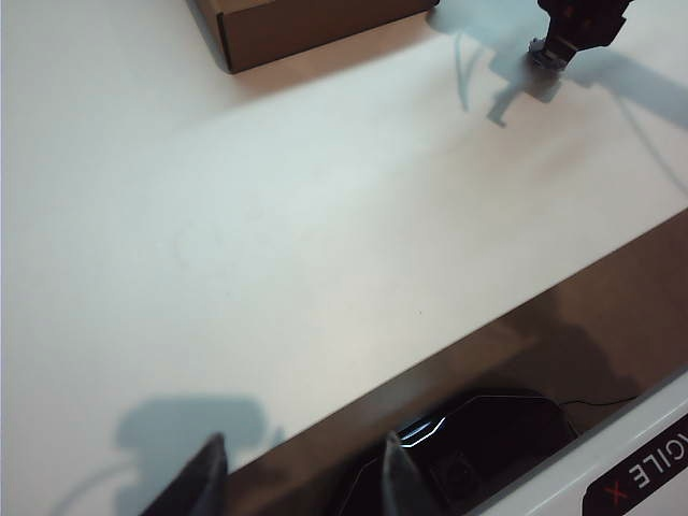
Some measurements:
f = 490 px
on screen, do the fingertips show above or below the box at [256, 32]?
In the image, the fingertips are below the box at [256, 32].
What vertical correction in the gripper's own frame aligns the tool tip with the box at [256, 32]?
Shift 4.9 centimetres up.
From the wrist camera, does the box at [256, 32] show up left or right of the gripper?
Should be left.
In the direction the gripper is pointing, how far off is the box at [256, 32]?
Close to 35.2 centimetres.
